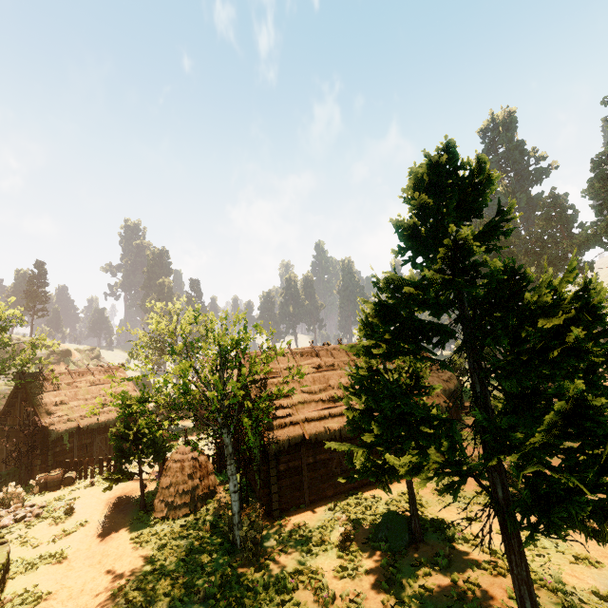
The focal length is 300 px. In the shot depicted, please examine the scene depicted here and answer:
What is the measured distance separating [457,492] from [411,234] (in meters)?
5.92

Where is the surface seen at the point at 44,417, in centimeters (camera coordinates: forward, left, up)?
(2288, 1955, -854)

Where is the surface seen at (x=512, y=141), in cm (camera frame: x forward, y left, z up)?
(7494, -5140, 4016)

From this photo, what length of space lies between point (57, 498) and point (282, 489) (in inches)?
586

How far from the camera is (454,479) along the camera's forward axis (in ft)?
54.9

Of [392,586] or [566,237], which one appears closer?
[392,586]

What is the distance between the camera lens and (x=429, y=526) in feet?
39.8

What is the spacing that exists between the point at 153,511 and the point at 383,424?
16290 millimetres

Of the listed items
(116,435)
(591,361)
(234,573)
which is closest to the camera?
(591,361)

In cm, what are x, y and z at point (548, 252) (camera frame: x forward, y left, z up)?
(5500, -4426, 937)

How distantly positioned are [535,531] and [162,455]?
18213 millimetres

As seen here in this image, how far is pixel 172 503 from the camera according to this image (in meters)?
15.9

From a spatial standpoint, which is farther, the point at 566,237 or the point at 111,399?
the point at 566,237

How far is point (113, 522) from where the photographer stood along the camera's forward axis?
15.7 metres

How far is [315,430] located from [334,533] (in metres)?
4.35

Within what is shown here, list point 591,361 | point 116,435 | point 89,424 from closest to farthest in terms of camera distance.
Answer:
1. point 591,361
2. point 116,435
3. point 89,424

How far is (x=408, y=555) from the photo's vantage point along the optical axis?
10555mm

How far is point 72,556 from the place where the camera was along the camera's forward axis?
13578 millimetres

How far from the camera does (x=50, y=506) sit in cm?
1784

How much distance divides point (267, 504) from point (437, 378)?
17.2 metres

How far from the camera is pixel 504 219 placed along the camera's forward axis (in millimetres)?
7016

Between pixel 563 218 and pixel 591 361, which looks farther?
pixel 563 218

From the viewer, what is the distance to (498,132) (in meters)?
77.4
